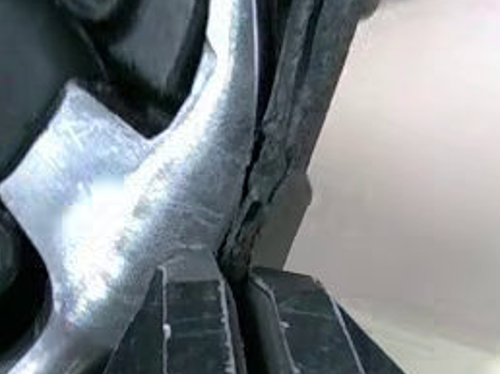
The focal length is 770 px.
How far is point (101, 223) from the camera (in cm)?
12.4
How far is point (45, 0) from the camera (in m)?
0.12
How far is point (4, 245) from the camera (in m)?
0.13
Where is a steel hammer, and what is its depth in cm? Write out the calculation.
Location: (128, 219)
Edges: (51, 120), (225, 226)
Apparent size = √((225 − 51)² + (226 − 120)²) = 204 px
Real size ≈ 3.3 cm
Depth = focal length × real size ÷ apparent size = 770 × 3.3 ÷ 204 = 12.5 cm
